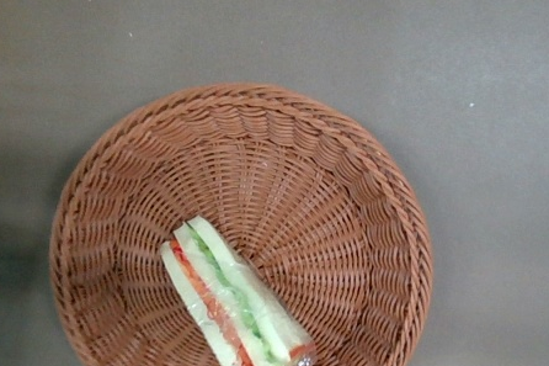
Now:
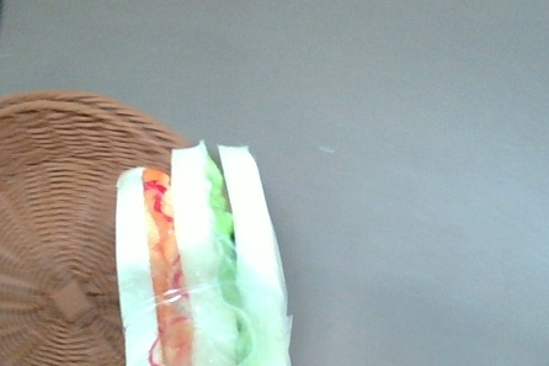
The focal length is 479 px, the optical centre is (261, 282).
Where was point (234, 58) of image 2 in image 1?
[376, 18]
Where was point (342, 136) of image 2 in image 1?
[487, 90]
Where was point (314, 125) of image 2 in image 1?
[459, 82]
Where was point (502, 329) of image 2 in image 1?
out of view
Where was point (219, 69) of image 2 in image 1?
[362, 32]
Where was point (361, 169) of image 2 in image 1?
[504, 122]
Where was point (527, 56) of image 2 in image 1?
out of view
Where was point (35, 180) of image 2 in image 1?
[188, 165]
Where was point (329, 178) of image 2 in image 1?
[473, 134]
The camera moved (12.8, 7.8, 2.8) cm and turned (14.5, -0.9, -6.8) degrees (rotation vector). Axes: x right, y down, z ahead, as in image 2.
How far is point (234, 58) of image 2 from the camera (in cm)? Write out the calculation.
Same point in image 1: (376, 18)
Lens distortion: small
Without the rotation = (376, 18) rotated by (-14.5, 0.9, 6.8) degrees = (394, 172)
Shift in x = 394 - 234 = 160 px
Pixels from centre = 394 - 261 = 133 px
Depth = (focal length * move right - pixels from centre * move ahead) / shift = (479 * 12.8 - 133 * 2.8) / 160 = (6131.2 - 372.4) / 160 = 5758.8 / 160 = 36.0 cm
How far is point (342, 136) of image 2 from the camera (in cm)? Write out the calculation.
Same point in image 1: (487, 90)
Lens distortion: small
Without the rotation = (487, 90) rotated by (-14.5, 0.9, 6.8) degrees = (496, 246)
Shift in x = 496 - 342 = 154 px
Pixels from centre = 496 - 261 = 235 px
Depth = (focal length * move right - pixels from centre * move ahead) / shift = (479 * 12.8 - 235 * 2.8) / 154 = (6131.2 - 658) / 154 = 5473.2 / 154 = 35.5 cm
